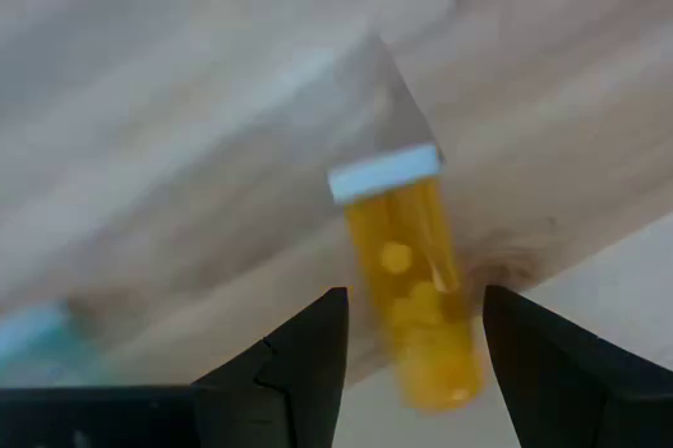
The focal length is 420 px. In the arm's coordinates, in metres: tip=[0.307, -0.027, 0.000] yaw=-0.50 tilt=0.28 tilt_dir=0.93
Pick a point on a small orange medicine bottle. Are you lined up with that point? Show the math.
Small orange medicine bottle: at (413, 306)
Spot straight below the gripper: (415, 303)
Error right in the picture ≈ 0.000 m
Error up in the picture ≈ -0.001 m
Picture right, in the arm's axes = (cos(yaw), sin(yaw)) = (cos(-0.50), sin(-0.50)) = (0.878, -0.479)
Picture up, in the arm's axes = (-sin(yaw), cos(yaw)) = (0.479, 0.878)
Move = error right * picture right + error up * picture up = 0.000 * (0.878, -0.479) + (-0.001) * (0.479, 0.878) = (0.000, -0.001) m
Target = tip + move = (0.307, -0.027) + (0.000, -0.001) = (0.307, -0.028) m
Length of the move = sqrt(0.000^2 + (-0.001)^2) = 0.001 m
Lined up (within 0.02 m)? 0.001 < 0.02, so yes
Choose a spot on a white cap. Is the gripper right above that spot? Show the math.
White cap: at (383, 172)
Spot straight below the gripper: (415, 303)
Error right in the picture ≈ -0.008 m
Error up in the picture ≈ 0.034 m
Picture right, in the arm's axes = (cos(yaw), sin(yaw)) = (cos(-0.50), sin(-0.50)) = (0.878, -0.479)
Picture up, in the arm's axes = (-sin(yaw), cos(yaw)) = (0.479, 0.878)
Move = error right * picture right + error up * picture up = -0.008 * (0.878, -0.479) + 0.034 * (0.479, 0.878) = (0.009, 0.034) m
Target = tip + move = (0.307, -0.027) + (0.009, 0.034) = (0.316, 0.007) m
Length of the move = sqrt(0.009^2 + 0.034^2) = 0.035 m
Lined up (within 0.02 m)? 0.035 >= 0.02, so no
